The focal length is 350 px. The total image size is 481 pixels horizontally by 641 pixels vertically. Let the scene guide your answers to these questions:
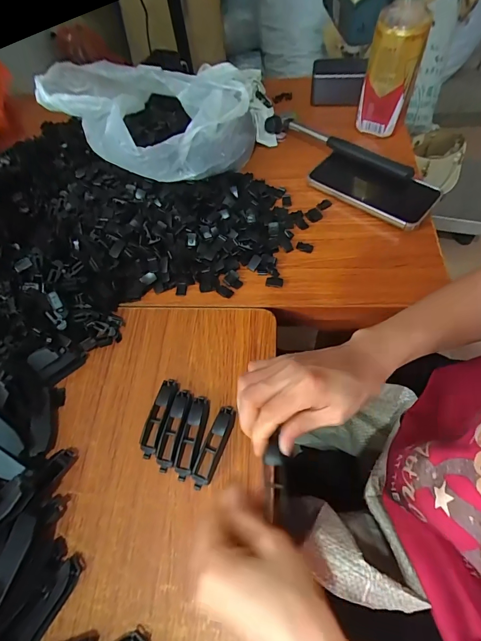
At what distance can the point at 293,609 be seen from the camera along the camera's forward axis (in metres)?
0.202

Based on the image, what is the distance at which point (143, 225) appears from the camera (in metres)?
0.439

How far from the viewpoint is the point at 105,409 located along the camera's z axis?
37.2 cm

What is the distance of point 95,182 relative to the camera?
472 mm

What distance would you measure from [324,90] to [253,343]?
46.7 centimetres

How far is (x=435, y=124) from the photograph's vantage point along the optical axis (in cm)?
135.8

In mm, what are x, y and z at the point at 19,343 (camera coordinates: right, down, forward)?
(-253, 27, 401)

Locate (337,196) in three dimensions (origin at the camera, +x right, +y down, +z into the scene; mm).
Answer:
(132, -168, 477)

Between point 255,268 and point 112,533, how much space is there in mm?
315

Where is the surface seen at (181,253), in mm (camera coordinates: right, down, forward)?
(-74, -83, 438)

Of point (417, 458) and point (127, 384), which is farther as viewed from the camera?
point (127, 384)

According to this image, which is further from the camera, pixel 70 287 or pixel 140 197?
pixel 140 197

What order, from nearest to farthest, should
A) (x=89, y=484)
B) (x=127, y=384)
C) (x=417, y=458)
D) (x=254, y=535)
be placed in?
(x=254, y=535), (x=417, y=458), (x=89, y=484), (x=127, y=384)

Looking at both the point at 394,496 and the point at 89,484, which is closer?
the point at 394,496

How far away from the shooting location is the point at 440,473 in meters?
0.247

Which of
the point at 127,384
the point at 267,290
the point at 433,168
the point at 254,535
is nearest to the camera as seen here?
the point at 254,535

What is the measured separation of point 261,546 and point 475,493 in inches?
5.37

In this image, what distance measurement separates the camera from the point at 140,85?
48.4 cm

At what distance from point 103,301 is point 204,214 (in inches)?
6.77

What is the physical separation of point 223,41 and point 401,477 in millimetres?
1845

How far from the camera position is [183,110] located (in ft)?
1.682

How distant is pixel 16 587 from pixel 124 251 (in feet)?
1.081

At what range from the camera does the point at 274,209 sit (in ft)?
1.597
